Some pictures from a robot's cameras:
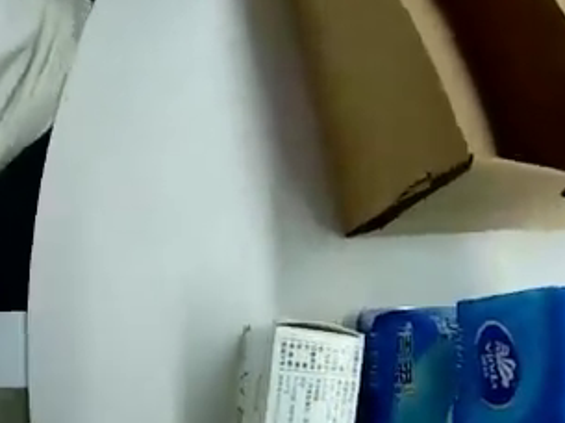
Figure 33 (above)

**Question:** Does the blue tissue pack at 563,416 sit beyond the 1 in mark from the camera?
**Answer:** yes

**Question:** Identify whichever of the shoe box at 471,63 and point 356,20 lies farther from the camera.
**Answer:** Given the shoe box at 471,63 and point 356,20, the farther one from the lens is the shoe box at 471,63.

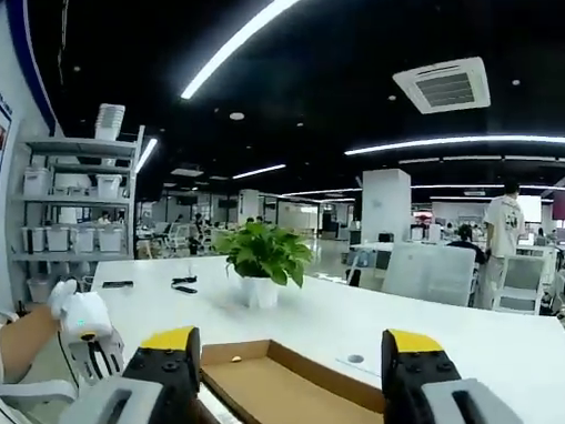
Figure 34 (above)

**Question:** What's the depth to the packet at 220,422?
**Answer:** In camera coordinates, the packet at 220,422 has a depth of 7.9 in.

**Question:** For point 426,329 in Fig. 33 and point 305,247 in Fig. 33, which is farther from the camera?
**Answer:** When point 426,329 in Fig. 33 and point 305,247 in Fig. 33 are compared by camera distance, the farther is point 305,247 in Fig. 33.

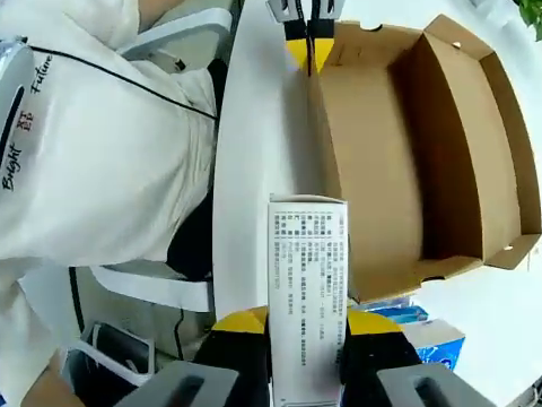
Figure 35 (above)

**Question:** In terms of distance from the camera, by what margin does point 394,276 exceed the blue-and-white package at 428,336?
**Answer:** Compared with the blue-and-white package at 428,336, point 394,276 is farther from the lens by 2.6 in.

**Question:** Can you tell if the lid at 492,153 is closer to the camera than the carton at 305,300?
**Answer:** no

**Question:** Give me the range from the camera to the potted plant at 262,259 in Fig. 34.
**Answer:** Seen from the camera, the potted plant at 262,259 in Fig. 34 lies at a depth of 30.9 in.

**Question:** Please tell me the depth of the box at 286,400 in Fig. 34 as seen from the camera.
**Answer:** The range from the camera to the box at 286,400 in Fig. 34 is 9.9 in.

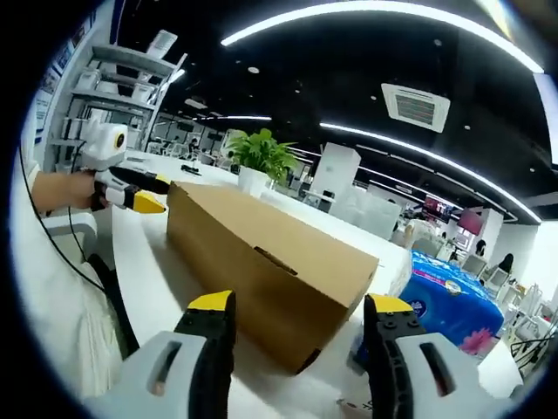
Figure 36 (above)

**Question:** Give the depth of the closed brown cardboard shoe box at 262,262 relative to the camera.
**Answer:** The depth of the closed brown cardboard shoe box at 262,262 is 5.0 in.

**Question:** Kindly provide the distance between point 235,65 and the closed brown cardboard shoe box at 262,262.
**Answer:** In the real scene, point 235,65 and the closed brown cardboard shoe box at 262,262 are separated by 151.7 in, point to point.

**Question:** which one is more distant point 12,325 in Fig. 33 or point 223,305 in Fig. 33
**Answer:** From the camera's viewpoint, the farther of point 12,325 in Fig. 33 and point 223,305 in Fig. 33 is point 12,325 in Fig. 33.

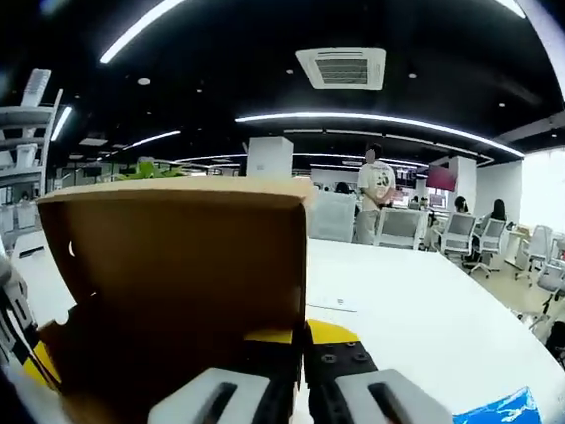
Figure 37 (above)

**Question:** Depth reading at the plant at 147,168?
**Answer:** From the viewpoint of this photo, the plant at 147,168 is 23.6 in away.

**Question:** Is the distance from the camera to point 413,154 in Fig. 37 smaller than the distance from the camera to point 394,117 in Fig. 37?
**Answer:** no

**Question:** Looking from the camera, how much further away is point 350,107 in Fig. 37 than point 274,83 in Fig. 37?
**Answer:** The difference in camera distance, point 350,107 in Fig. 37 minus point 274,83 in Fig. 37, is 21.2 in.

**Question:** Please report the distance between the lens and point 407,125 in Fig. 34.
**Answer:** The distance from the camera to point 407,125 in Fig. 34 is 118.1 in.

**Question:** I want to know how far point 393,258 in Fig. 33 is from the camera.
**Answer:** The picture puts point 393,258 in Fig. 33 at a depth of 7.6 in.

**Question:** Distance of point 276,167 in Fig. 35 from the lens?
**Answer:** The distance between the lens and point 276,167 in Fig. 35 is 11.0 in.

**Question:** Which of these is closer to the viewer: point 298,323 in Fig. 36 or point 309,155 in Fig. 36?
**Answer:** In the depth comparison of point 298,323 in Fig. 36 and point 309,155 in Fig. 36, the closer one is point 298,323 in Fig. 36.

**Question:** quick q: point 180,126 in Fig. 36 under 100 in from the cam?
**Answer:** no

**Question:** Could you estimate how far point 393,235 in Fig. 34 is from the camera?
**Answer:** Along the camera's viewing axis, point 393,235 in Fig. 34 is 203.7 in out.

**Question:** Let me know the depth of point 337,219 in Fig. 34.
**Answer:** The camera depth at point 337,219 in Fig. 34 is 218.4 in.

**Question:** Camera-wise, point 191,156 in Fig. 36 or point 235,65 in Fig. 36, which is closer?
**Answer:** Out of point 191,156 in Fig. 36 and point 235,65 in Fig. 36, closest to the camera is point 235,65 in Fig. 36.

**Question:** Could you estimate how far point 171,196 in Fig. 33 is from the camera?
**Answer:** The picture puts point 171,196 in Fig. 33 at a depth of 6.8 in.

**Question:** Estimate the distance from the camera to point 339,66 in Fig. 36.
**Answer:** The camera depth at point 339,66 in Fig. 36 is 76.0 in.

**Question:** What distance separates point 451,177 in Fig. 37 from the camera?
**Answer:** The distance from the camera to point 451,177 in Fig. 37 is 99.8 in.

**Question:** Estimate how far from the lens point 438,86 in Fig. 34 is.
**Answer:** The depth of point 438,86 in Fig. 34 is 67.4 in.

